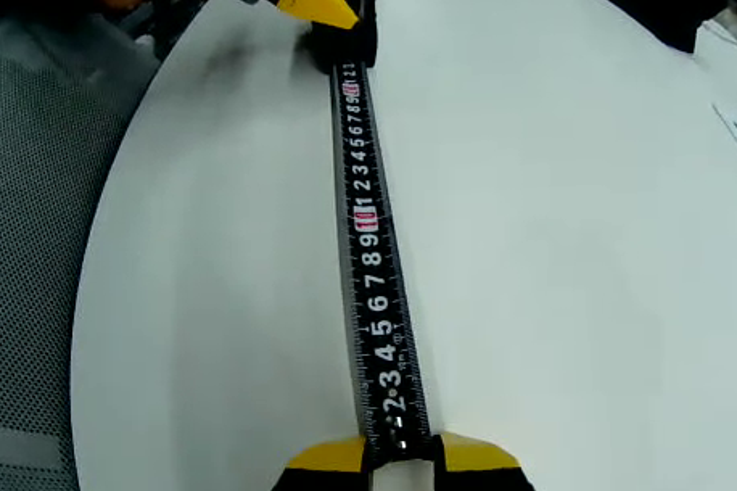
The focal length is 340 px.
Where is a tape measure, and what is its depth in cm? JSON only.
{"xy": [388, 383], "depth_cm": 12.1}
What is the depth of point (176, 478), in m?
0.12
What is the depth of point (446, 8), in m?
0.25
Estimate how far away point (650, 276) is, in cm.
14.6
